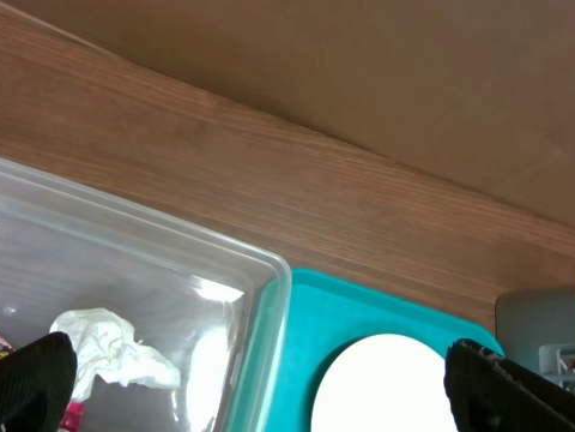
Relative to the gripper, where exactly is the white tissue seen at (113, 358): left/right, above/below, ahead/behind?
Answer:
12.0 centimetres left, 16.8 centimetres down, 16.0 centimetres forward
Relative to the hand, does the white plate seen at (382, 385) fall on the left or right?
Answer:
right
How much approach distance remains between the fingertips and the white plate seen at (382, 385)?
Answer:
roughly 22.1 centimetres
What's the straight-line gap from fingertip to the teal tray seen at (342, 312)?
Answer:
roughly 35.4 centimetres
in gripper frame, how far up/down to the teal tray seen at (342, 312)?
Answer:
21.2 centimetres down
